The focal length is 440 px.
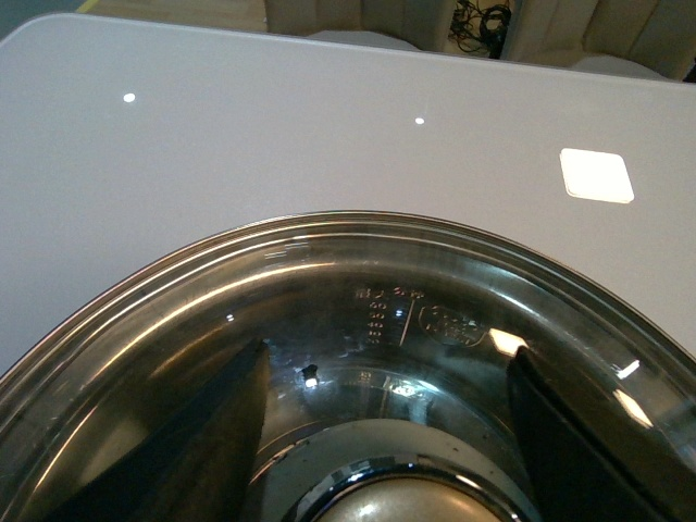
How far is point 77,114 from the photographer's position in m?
0.440

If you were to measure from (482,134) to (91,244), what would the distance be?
1.212ft

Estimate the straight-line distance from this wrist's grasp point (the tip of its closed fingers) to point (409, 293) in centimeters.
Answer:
6.8

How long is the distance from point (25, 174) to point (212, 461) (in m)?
0.433

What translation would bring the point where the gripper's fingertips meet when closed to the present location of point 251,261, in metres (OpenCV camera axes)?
(-0.042, -0.023, 0.050)

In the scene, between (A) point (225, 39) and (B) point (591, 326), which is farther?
(A) point (225, 39)

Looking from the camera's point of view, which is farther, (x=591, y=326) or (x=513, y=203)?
(x=513, y=203)

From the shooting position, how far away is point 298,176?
1.288ft

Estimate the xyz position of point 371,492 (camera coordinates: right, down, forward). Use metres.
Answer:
(0.004, 0.040, 0.076)

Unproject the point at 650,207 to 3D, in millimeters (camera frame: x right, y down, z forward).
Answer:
(270, -53, 381)

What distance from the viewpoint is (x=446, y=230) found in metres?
0.160

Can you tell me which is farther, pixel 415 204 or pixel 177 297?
pixel 415 204

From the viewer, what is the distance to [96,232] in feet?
1.151

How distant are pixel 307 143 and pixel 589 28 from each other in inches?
41.22

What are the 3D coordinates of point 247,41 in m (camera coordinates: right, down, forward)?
(-0.121, -0.276, 0.527)

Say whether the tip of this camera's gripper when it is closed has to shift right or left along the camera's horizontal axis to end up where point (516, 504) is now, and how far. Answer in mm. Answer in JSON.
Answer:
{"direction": "right", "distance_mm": 25}

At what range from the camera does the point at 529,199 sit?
38.3 centimetres

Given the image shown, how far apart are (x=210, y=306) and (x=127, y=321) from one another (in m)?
0.026

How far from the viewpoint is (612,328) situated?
5.69 inches

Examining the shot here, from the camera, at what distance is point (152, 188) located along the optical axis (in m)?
0.380

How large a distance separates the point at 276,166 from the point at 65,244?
0.605 ft

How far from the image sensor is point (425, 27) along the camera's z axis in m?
1.063

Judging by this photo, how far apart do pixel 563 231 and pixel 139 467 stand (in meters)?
0.372

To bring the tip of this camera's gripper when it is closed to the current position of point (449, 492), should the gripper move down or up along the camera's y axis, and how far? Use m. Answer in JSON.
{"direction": "down", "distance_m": 0.021}

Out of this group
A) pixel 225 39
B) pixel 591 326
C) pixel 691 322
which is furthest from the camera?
pixel 225 39

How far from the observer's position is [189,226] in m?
0.355

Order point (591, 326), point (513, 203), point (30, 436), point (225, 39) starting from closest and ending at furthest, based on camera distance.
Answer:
point (30, 436) → point (591, 326) → point (513, 203) → point (225, 39)
